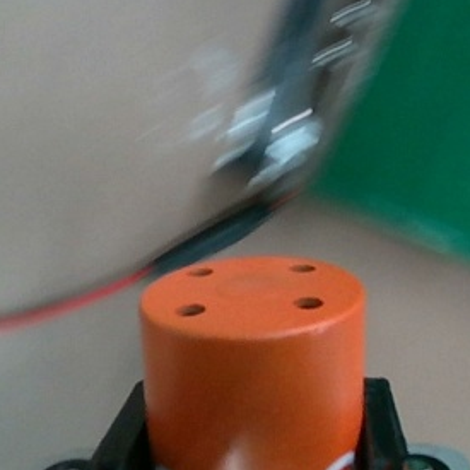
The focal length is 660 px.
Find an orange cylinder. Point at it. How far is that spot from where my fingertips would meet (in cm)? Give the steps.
Where the fingertips would meet: pixel (262, 415), depth ~ 16.4 cm
Orange cylinder: pixel (252, 340), depth ~ 11.1 cm
Ahead = object depth - fingertip depth = 11.1 - 16.4 = -5.3 cm
Right of the fingertips ~ 0.2 cm
Down from the fingertips ~ -3.3 cm
Distance = sqrt(ahead**2 + right**2 + down**2) = sqrt((-5.3)**2 + 0.2**2 + (-3.3)**2) = 6.2 cm
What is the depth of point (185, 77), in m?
0.259
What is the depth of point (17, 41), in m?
0.241
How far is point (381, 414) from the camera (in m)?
0.139
